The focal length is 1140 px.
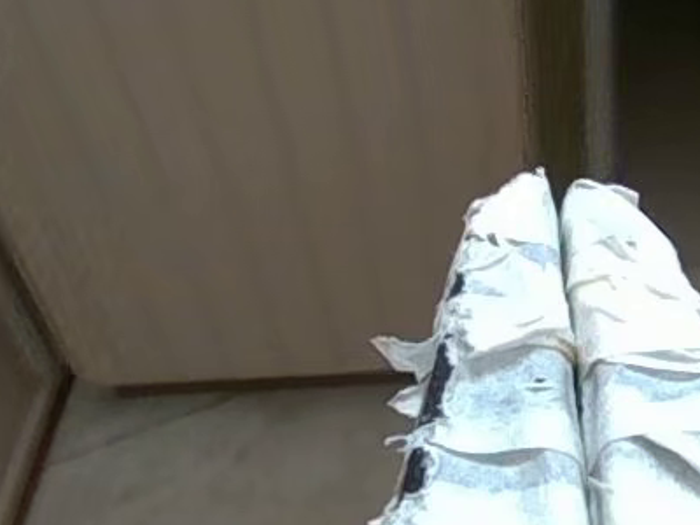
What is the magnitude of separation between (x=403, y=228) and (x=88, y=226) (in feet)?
0.75

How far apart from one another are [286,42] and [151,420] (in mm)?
410

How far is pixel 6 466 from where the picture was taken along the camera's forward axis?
92.3 centimetres

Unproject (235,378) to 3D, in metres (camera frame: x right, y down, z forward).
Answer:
(-0.091, 0.097, 0.956)

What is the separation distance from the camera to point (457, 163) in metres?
0.77

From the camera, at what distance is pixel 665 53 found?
1.10 meters

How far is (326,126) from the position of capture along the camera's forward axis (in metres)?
0.76

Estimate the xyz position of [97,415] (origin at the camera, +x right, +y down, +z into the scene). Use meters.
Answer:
(-0.215, 0.133, 1.006)

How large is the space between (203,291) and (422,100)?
0.25m

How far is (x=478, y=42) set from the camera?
70.0 centimetres

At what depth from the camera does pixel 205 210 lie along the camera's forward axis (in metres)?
0.82

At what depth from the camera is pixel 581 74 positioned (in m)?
0.70

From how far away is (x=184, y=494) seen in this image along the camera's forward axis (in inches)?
36.54

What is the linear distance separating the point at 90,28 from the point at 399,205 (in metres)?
0.23

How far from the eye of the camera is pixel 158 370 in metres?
0.96

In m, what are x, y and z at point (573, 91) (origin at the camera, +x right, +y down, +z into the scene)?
(0.143, -0.108, 0.714)
